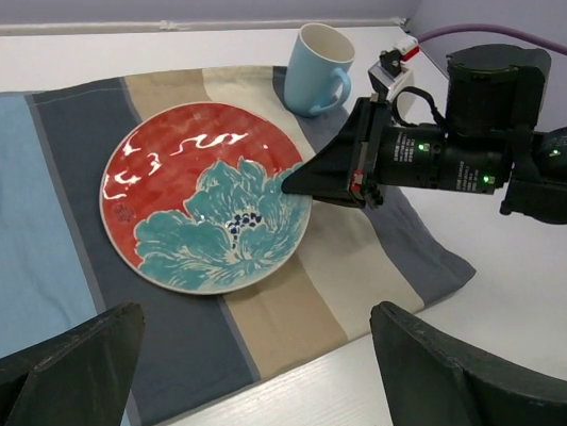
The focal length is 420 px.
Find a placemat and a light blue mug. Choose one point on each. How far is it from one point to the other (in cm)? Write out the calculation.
Placemat: at (26, 264), depth ≈ 37.3 cm
Light blue mug: at (323, 54), depth ≈ 56.2 cm
Gap across the image ≈ 40.7 cm
Depth gap = 56.2 - 37.3 = 18.9 cm
Distance = √(gap across the image² + depth gap²) = √(40.7² + 18.9²) = 44.9 cm
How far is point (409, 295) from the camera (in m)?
0.484
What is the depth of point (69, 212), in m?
0.412
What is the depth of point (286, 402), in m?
0.387
